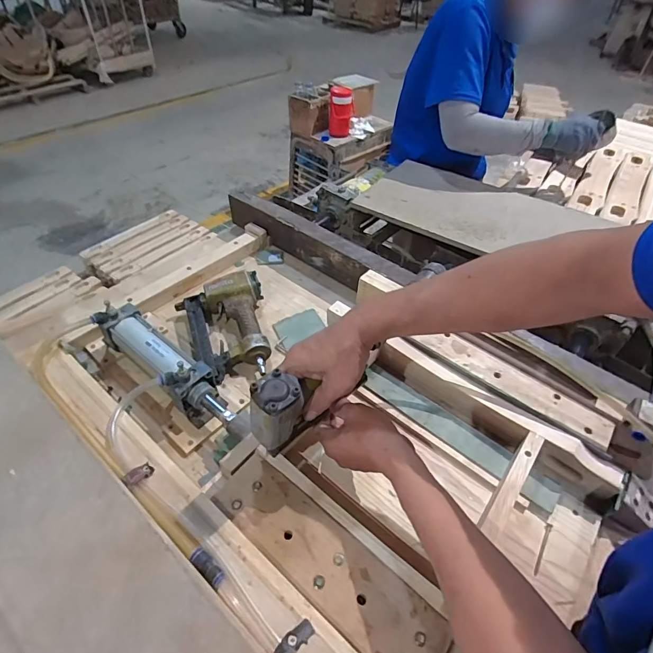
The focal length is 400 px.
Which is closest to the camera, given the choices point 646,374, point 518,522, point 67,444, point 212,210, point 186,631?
point 186,631

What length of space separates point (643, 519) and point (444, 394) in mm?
297

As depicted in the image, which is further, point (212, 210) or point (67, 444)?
point (212, 210)

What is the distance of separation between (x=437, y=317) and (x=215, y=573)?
34.0cm

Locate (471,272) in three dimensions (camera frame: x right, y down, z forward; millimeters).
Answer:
(146, -55, 402)

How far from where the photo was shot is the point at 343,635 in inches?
15.22

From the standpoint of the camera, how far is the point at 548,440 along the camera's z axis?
1.796 ft

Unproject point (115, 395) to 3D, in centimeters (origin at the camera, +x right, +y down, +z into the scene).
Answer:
(-33.9, 11.0, 64.0)

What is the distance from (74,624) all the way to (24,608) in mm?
45

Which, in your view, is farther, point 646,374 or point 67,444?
point 646,374

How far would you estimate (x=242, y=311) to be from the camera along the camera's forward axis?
0.738 metres

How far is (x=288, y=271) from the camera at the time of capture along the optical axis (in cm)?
89.4

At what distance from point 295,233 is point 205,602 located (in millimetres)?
698

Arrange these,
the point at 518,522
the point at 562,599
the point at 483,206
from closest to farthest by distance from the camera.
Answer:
the point at 562,599, the point at 518,522, the point at 483,206

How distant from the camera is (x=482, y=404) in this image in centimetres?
58.9

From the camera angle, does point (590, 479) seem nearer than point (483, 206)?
Yes

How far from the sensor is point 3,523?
1.193ft

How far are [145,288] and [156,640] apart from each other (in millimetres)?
619

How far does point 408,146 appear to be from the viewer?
3.673 feet

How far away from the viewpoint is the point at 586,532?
0.525 metres

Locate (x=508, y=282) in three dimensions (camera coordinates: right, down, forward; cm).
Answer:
(17.4, -4.2, 38.2)

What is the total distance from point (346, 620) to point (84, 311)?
2.201 ft

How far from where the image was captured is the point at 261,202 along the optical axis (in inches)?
35.90
